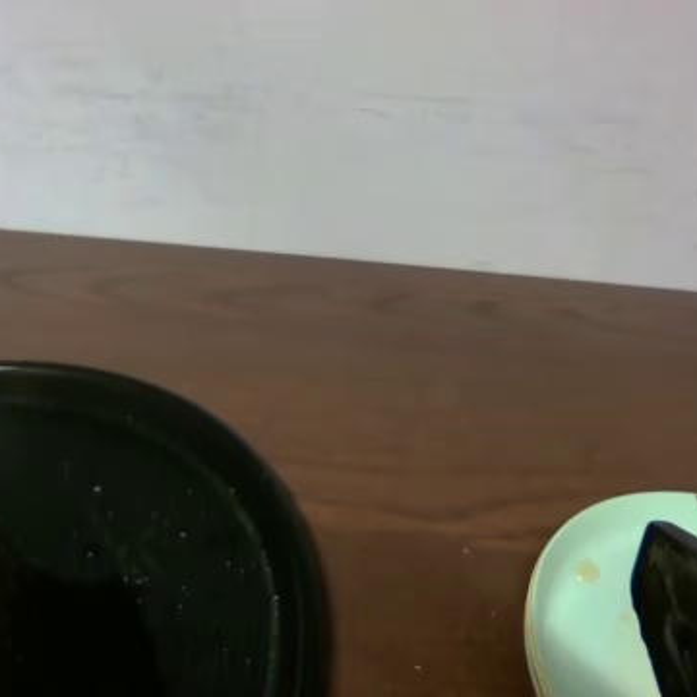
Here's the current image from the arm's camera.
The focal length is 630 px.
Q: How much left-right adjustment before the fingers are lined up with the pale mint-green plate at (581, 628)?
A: 4.5 inches right
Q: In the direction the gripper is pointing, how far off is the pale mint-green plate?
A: Approx. 4.9 inches
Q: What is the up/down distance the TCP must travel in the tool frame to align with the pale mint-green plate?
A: 6.0 inches down
